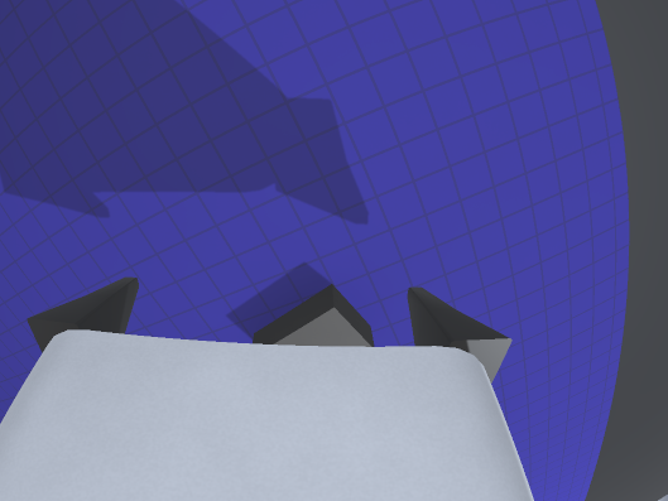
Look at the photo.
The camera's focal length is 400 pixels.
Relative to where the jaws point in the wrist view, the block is 2.4 cm down.
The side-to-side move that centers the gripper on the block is 1.8 cm to the right.
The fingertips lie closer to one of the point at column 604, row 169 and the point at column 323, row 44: the point at column 323, row 44.
